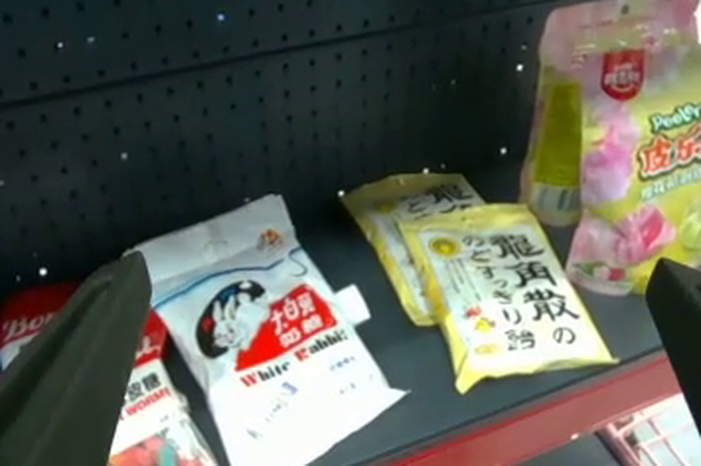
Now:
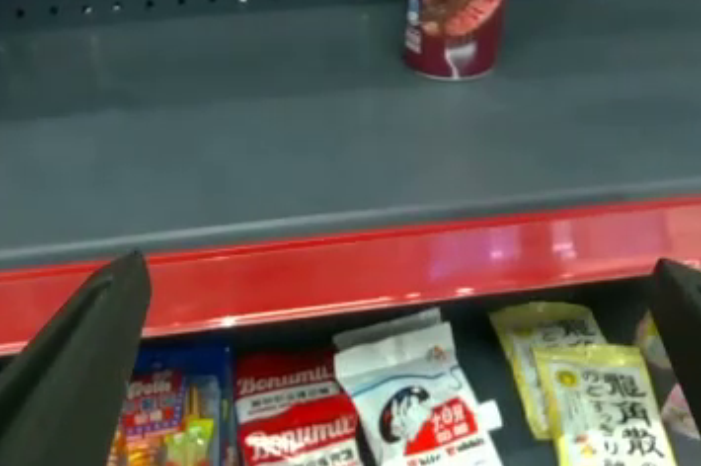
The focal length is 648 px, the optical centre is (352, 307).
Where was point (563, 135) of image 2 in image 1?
out of view
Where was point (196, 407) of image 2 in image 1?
out of view
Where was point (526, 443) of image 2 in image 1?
[404, 333]
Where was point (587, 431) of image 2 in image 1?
[479, 302]
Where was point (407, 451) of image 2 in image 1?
[240, 364]
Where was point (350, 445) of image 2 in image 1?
[154, 369]
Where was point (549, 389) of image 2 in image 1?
[425, 264]
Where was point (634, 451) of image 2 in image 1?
[542, 316]
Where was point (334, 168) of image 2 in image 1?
out of view
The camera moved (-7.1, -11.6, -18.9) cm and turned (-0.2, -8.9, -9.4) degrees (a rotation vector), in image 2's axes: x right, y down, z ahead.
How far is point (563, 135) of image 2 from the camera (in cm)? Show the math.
Match in image 1: out of view, so can't triangulate
Depth by eye ≈ 38.5 cm
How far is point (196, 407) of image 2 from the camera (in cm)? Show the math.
Match in image 1: out of view, so can't triangulate
Depth by eye ≈ 71.5 cm
